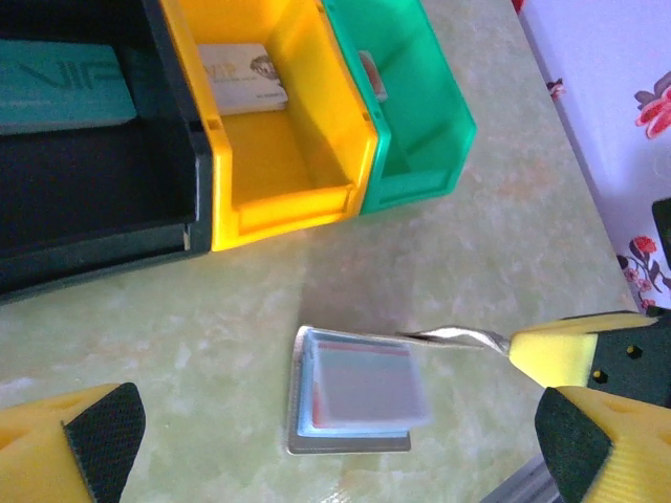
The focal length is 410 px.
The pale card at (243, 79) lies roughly 11.4 inches from the fingertips.
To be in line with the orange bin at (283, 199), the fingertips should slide 1.5 inches left.
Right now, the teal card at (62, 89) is 10.3 inches from the gripper tips.
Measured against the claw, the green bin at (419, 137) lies right.
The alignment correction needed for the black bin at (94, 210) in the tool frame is 5.9 inches left and 1.1 inches down.
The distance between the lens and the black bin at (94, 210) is 9.8 inches.
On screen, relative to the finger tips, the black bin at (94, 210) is higher.
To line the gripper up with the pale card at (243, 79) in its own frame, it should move 3.1 inches left and 1.3 inches up.
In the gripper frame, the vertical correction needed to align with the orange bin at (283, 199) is 1.2 inches down.
